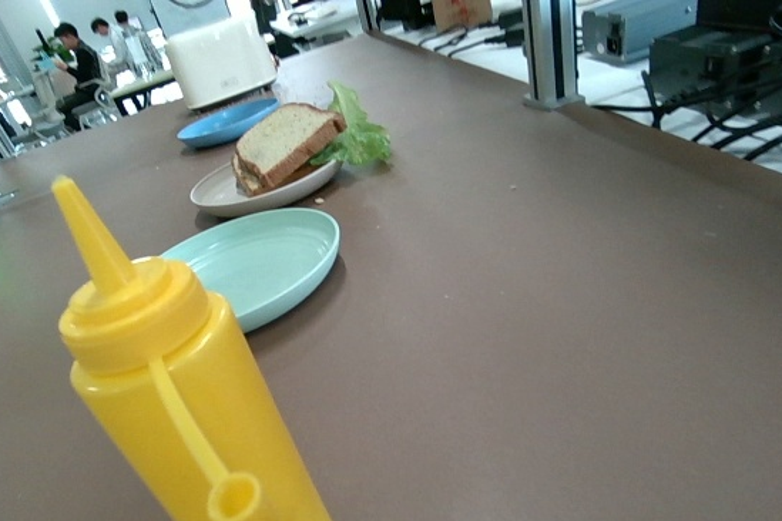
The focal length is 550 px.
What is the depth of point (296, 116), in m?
0.66
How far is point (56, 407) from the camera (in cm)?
40.3
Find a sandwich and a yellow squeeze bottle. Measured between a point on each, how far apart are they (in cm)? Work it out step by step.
Sandwich: at (274, 153), depth: about 63.3 cm
Yellow squeeze bottle: at (165, 373), depth: about 13.5 cm
Difference across the image: about 23.1 cm
Depth difference = 63.3 - 13.5 = 49.8 cm
Distance = sqrt(difference across the image^2 + depth difference^2) = sqrt(23.1^2 + 49.8^2) = 54.9 cm
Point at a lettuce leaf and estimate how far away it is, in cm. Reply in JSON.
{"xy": [362, 145], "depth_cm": 62.6}
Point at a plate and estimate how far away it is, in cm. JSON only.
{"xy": [264, 259], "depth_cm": 49.0}
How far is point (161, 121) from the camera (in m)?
1.36
